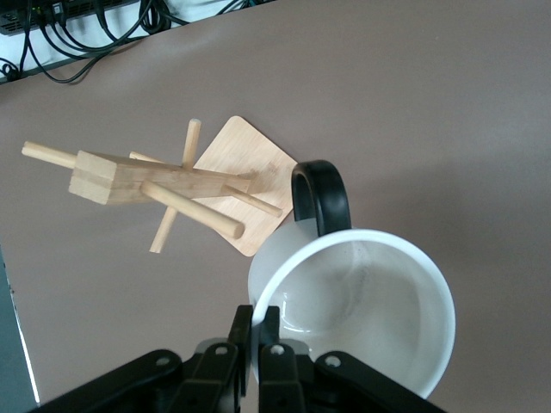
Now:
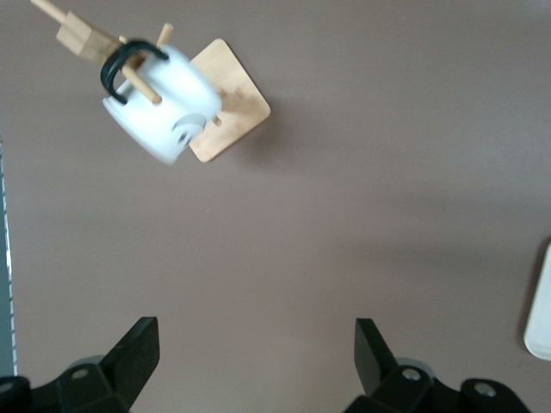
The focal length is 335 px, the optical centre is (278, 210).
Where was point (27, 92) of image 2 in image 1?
[34, 228]
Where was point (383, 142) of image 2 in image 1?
[456, 178]
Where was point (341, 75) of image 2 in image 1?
[384, 117]
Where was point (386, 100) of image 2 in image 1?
[444, 131]
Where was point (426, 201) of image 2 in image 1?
[531, 233]
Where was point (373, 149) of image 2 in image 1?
[446, 189]
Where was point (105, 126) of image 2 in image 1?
[126, 244]
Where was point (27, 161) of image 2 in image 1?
[45, 305]
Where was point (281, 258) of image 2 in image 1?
hidden
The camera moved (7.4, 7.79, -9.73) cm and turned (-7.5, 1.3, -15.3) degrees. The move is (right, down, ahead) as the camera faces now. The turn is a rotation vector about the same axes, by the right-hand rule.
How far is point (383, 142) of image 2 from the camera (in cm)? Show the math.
Match in image 1: (456, 178)
Lens distortion: small
With the camera's turn undone = (456, 178) rotated by (7.5, -1.3, 15.3) degrees = (456, 182)
Shift in x = 456 − 383 = 73 px
Pixels from centre = 456 − 278 = 178 px
Depth = (focal length × move right − pixels from centre × move ahead) / shift = (335 × 7.4 − 178 × (-9.73)) / 73 = (2479 − (-1731.94)) / 73 = 4210.94 / 73 = 57.7 cm
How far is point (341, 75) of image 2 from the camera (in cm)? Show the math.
Match in image 1: (384, 117)
Lens distortion: small
With the camera's turn undone = (384, 117) rotated by (7.5, -1.3, 15.3) degrees = (407, 101)
Shift in x = 407 − 341 = 66 px
Pixels from centre = 407 − 278 = 129 px
Depth = (focal length × move right − pixels from centre × move ahead) / shift = (335 × 7.4 − 129 × (-9.73)) / 66 = (2479 − (-1255.17)) / 66 = 3734.17 / 66 = 56.6 cm
